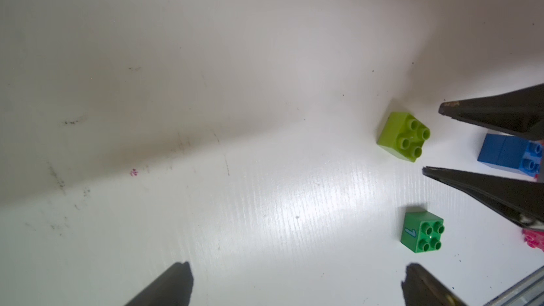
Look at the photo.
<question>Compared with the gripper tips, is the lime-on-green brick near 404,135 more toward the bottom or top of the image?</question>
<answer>top</answer>
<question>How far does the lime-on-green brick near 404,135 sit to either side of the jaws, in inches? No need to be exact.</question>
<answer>right: 4 in</answer>
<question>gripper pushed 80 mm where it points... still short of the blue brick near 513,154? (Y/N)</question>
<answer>Y</answer>
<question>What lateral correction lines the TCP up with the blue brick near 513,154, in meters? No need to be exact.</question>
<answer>right: 0.22 m</answer>
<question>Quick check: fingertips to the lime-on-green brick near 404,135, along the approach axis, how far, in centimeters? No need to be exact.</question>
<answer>11 cm</answer>
